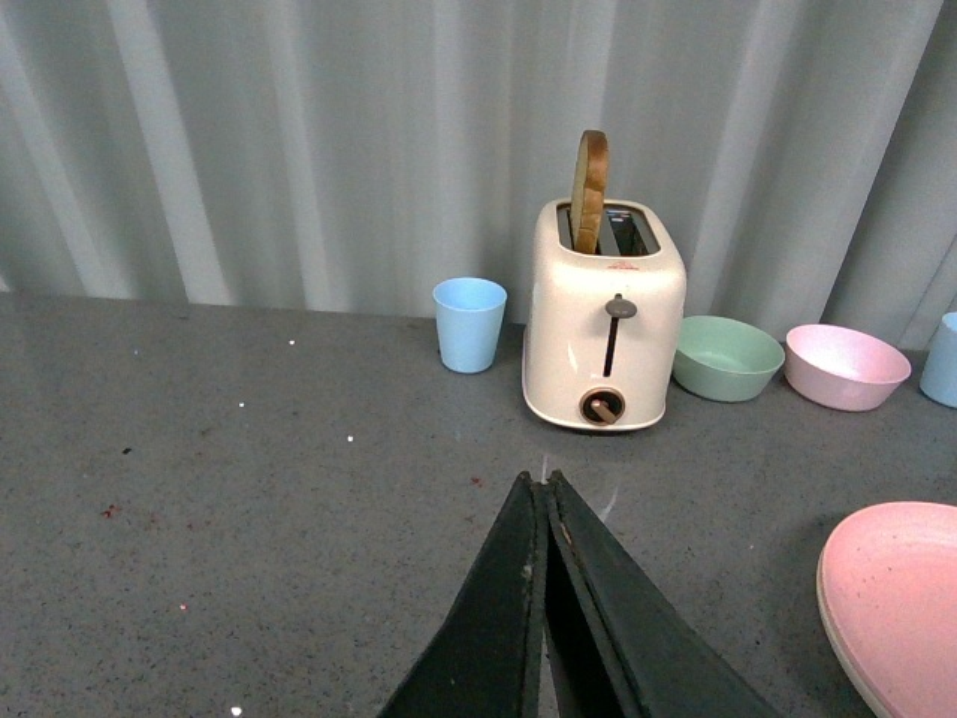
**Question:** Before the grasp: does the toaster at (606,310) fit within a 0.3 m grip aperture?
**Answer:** Yes

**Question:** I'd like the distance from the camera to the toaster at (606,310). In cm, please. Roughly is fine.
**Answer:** 46 cm

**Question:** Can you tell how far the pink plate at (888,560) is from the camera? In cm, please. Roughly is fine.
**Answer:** 42 cm

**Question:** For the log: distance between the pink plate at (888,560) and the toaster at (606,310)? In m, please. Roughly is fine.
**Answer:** 0.27 m

